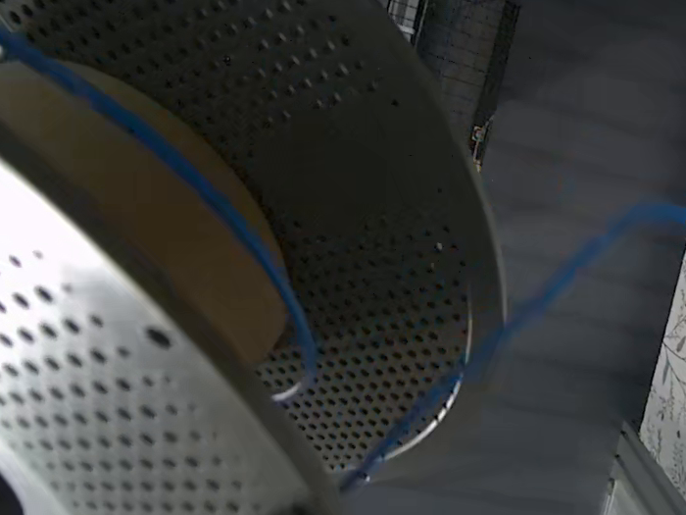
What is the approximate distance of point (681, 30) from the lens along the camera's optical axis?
0.682 metres

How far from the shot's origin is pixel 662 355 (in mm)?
696

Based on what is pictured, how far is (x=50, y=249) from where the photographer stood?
95 millimetres

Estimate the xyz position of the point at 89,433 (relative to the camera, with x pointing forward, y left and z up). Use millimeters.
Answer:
(115, 35, -24)

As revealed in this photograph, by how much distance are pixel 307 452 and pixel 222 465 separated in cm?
1.2

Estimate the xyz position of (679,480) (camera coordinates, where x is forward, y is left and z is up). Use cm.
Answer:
(61.1, -33.3, -21.3)

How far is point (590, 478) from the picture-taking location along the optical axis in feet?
2.612

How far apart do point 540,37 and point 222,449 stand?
0.697 metres

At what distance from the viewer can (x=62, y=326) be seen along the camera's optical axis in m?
0.104

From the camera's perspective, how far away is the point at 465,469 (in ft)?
2.654

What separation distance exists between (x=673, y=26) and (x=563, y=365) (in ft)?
1.319

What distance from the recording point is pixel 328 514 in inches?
3.84

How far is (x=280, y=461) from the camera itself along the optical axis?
94 mm

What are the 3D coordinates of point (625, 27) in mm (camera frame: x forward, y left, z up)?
(690, -317, 247)

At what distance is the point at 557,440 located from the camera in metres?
0.792

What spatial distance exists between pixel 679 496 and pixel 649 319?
0.691 feet

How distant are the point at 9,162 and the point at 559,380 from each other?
2.507 feet
